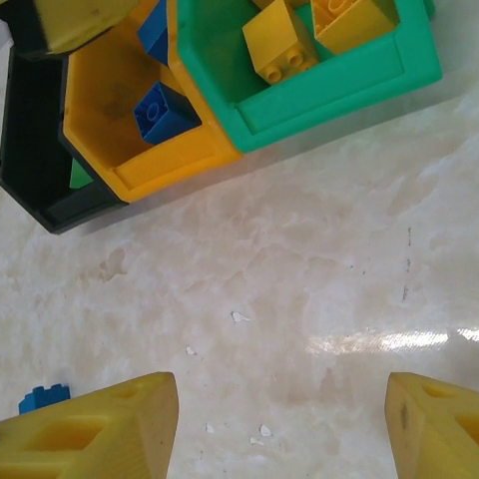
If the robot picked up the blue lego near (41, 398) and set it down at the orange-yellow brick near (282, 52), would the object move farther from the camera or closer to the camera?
closer
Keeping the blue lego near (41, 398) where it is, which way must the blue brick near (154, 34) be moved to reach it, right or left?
left
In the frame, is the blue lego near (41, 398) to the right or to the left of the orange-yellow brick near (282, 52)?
left
